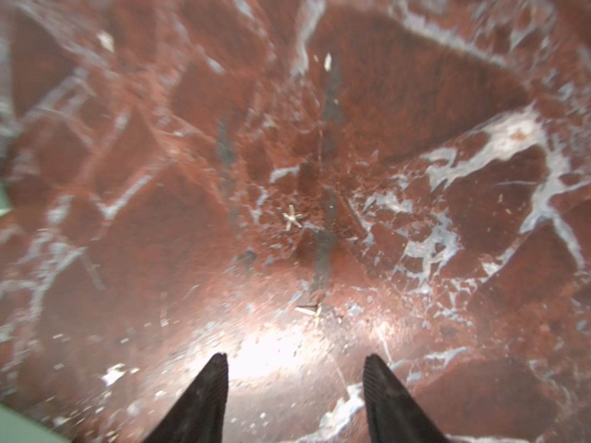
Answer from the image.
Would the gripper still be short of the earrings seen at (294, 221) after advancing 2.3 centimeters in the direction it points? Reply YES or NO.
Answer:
YES
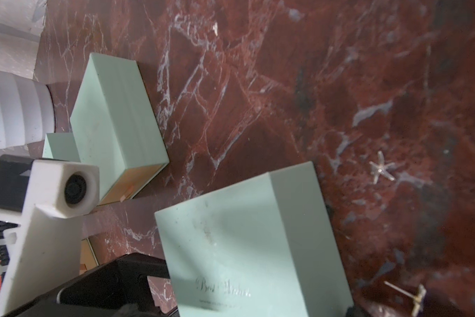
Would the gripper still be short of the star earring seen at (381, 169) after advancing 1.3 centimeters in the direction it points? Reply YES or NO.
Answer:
YES
